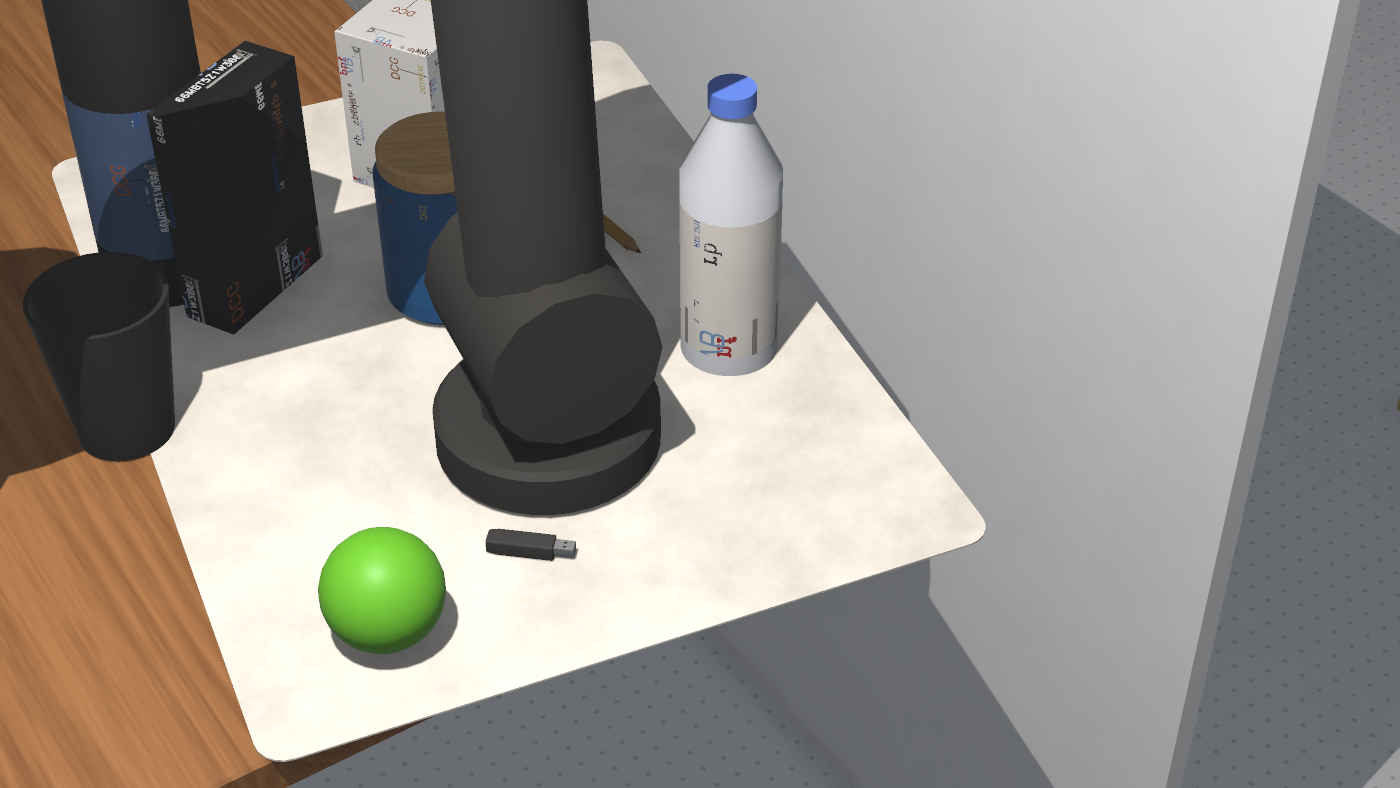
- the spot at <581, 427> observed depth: 127 cm
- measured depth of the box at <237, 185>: 138 cm
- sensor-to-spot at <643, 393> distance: 127 cm
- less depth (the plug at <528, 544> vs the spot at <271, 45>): the plug at <528, 544>
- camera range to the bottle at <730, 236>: 132 cm
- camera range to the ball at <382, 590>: 116 cm
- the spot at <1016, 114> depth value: 163 cm
